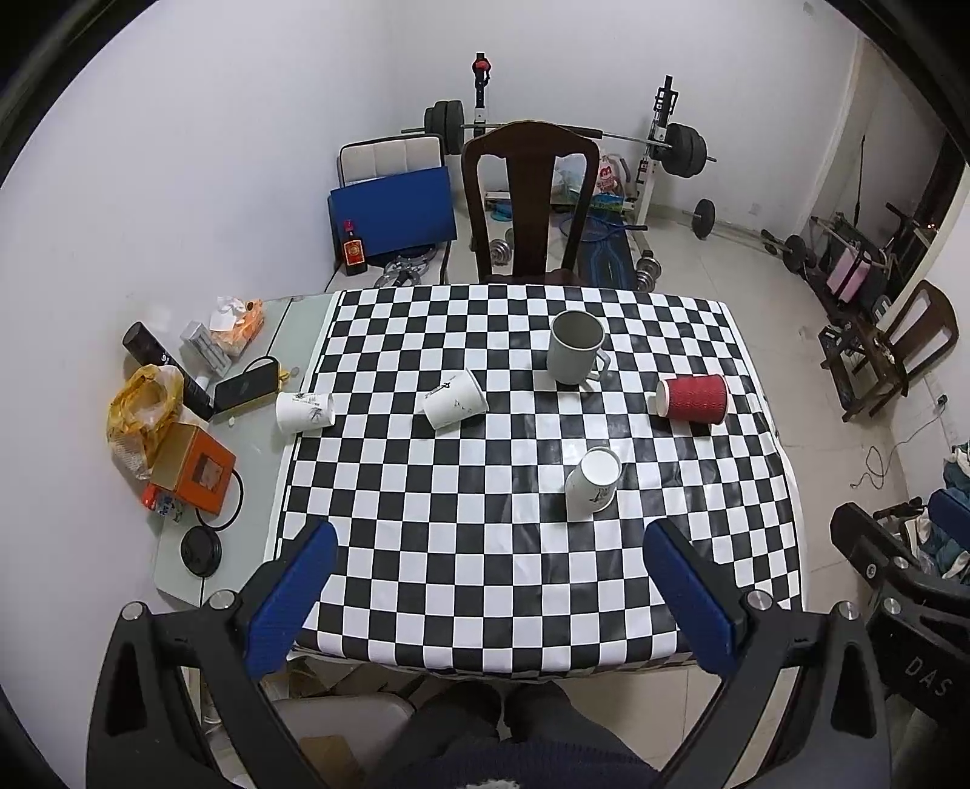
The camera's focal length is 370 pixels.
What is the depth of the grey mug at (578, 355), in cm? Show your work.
Physical size ~ 11.6 cm
Endpoints: (578, 310), (578, 383)
Size in pixels = 383 - 310 = 73 px
Depth = focal length * physical size / size in pixels = 370 * 11.6 / 73 = 58.8 cm
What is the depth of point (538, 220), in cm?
104.8
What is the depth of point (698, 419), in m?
0.53
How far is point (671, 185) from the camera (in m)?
1.95
